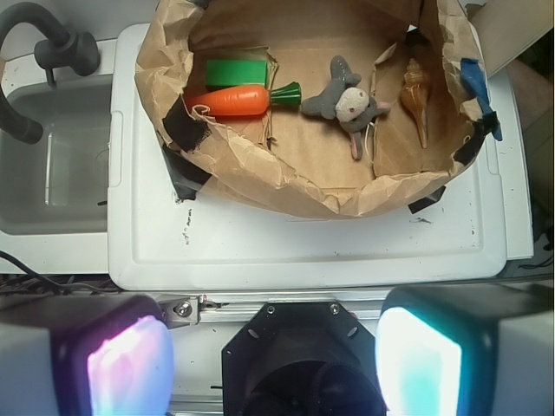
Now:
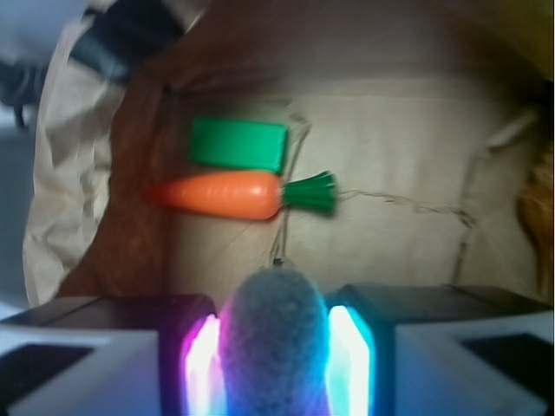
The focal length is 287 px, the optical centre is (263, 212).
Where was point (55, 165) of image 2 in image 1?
[166, 44]
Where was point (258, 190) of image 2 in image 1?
[257, 93]
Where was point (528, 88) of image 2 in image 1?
[397, 38]
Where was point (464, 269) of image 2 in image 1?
[376, 135]
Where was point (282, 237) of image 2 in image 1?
[270, 127]
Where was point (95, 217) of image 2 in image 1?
[187, 72]
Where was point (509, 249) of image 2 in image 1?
[399, 122]
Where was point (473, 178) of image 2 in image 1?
[373, 87]
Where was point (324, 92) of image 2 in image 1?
[285, 46]
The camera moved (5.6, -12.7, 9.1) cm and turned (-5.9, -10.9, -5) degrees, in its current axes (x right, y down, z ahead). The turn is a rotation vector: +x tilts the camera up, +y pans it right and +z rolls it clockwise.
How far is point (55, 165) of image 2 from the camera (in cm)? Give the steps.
Match in image 1: (166, 44)
Lens distortion: too large to triangulate
Depth by eye ≈ 10.1 cm
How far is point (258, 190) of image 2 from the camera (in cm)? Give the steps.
Match in image 1: (257, 93)
Lens distortion: small
With the camera's turn undone = (257, 93) rotated by (5.9, 10.9, 5) degrees = (326, 56)
Shift in y = 56 − 190 = -134 px
Pixels from centre = 56 − 212 = -156 px
Depth = (focal length × move down − pixels from centre × move ahead) / shift = (287 × (-12.7) − (-156) × 9.1) / (-134) = (-3644.9 − (-1419.6)) / (-134) = -2225.3 / (-134) = 16.6 cm
